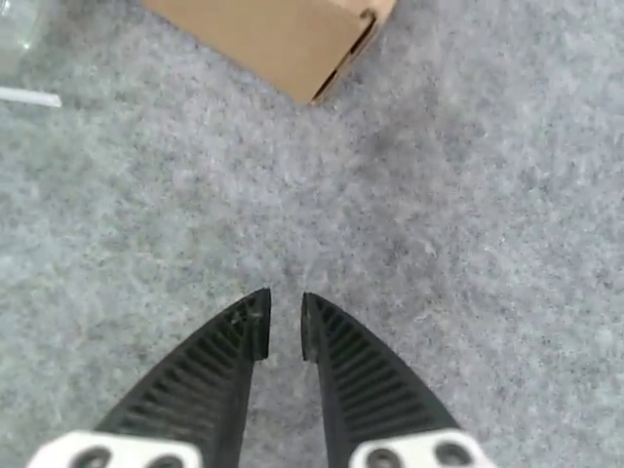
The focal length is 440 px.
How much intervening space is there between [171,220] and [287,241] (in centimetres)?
3.7

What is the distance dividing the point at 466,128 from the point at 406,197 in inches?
1.52

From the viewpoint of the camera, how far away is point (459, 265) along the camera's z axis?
16.3 centimetres

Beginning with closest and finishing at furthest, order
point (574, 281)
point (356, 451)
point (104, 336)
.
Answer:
point (356, 451) → point (104, 336) → point (574, 281)

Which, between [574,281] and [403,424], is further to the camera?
[574,281]

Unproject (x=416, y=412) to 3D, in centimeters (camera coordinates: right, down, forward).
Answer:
(1.9, 3.5, 8.7)

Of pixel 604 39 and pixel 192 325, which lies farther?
pixel 604 39

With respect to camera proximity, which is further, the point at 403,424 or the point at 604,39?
the point at 604,39

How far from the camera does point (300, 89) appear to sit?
0.147 meters

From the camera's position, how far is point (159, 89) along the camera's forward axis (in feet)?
0.459

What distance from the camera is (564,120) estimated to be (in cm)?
18.4

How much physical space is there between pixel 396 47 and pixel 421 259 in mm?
80

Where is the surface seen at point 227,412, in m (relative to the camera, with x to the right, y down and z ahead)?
(-0.019, 0.036, 0.089)

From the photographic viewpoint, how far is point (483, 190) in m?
0.169

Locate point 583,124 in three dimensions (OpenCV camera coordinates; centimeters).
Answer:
(11.2, -4.7, 18.7)

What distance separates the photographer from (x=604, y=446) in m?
0.175

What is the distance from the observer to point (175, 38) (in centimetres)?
14.3

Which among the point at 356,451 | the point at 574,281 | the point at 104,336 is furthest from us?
the point at 574,281

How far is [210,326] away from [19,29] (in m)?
0.106

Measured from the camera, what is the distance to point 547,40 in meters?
0.185

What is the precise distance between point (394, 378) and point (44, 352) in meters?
0.097

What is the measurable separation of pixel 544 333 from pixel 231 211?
0.418 feet

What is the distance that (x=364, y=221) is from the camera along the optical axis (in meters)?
0.154
